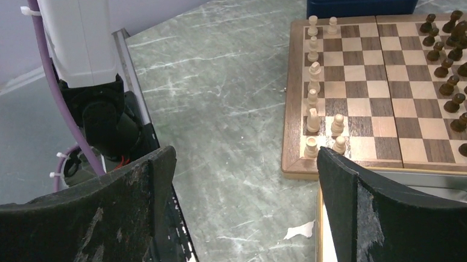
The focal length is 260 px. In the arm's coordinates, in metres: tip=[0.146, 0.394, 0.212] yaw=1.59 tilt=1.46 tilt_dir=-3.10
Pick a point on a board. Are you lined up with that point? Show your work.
Board: at (363, 106)
Spot straight below the gripper: (275, 227)
Gap right in the image ~ 0.129 m
Gap up in the image ~ 0.146 m
Image right, in the arm's axes = (cos(yaw), sin(yaw)) = (cos(1.59), sin(1.59)) = (-0.019, 1.000)
Image up, in the arm's axes = (-sin(yaw), cos(yaw)) = (-1.000, -0.019)
Move = gap right * image right + gap up * image up = 0.129 * (-0.019, 1.000) + 0.146 * (-1.000, -0.019) = (-0.148, 0.126) m
Goal = tip + move = (0.146, 0.394) + (-0.148, 0.126) = (-0.002, 0.520) m
Distance to move = sqrt((-0.148)**2 + 0.126**2) = 0.194 m
Lined up (within 0.02 m)? 0.194 >= 0.02, so no
